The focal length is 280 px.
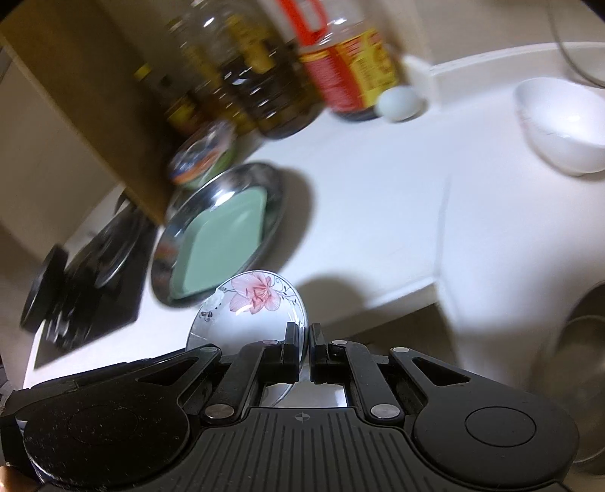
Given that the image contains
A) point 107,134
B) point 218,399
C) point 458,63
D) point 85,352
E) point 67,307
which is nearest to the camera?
point 218,399

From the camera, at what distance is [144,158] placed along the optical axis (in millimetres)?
419

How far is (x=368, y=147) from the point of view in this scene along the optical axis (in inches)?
12.44

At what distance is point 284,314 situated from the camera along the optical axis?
0.170 metres

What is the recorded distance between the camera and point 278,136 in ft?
1.392

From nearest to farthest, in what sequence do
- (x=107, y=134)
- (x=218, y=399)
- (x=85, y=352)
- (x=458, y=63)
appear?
(x=218, y=399), (x=458, y=63), (x=107, y=134), (x=85, y=352)

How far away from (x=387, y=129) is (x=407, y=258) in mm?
195

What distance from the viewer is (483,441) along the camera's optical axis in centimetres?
4.1

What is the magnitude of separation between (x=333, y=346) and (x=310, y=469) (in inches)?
2.43

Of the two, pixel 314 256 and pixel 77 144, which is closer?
pixel 314 256

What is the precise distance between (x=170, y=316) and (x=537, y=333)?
14.73 inches

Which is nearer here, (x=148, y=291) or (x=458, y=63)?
(x=458, y=63)

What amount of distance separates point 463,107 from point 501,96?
0.067 metres

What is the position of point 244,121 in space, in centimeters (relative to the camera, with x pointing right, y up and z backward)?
(-11.0, 27.3, -49.8)

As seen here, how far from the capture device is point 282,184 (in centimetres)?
28.7

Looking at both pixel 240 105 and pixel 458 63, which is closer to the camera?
pixel 458 63

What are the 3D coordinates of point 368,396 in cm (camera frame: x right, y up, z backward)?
(1.7, -3.3, -6.3)

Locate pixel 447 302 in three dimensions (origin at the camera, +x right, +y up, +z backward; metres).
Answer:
(0.106, -0.029, -0.184)

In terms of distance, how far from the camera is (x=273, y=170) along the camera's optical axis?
12.20 inches

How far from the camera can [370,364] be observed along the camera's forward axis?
81 millimetres

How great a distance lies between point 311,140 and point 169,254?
0.838 ft

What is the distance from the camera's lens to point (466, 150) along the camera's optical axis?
24.3 centimetres

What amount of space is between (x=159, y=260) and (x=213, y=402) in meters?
0.337
